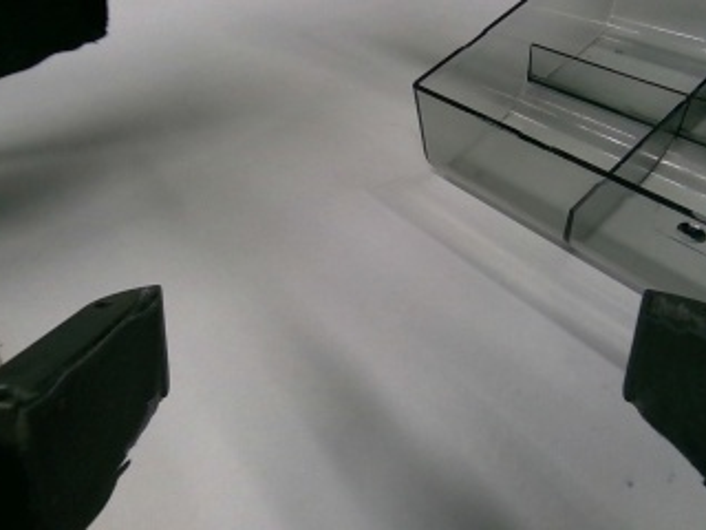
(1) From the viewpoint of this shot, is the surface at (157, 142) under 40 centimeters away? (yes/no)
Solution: Yes.
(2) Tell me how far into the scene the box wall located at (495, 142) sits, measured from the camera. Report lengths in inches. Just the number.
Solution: 5.6
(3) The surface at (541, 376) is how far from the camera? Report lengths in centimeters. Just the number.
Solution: 14.0
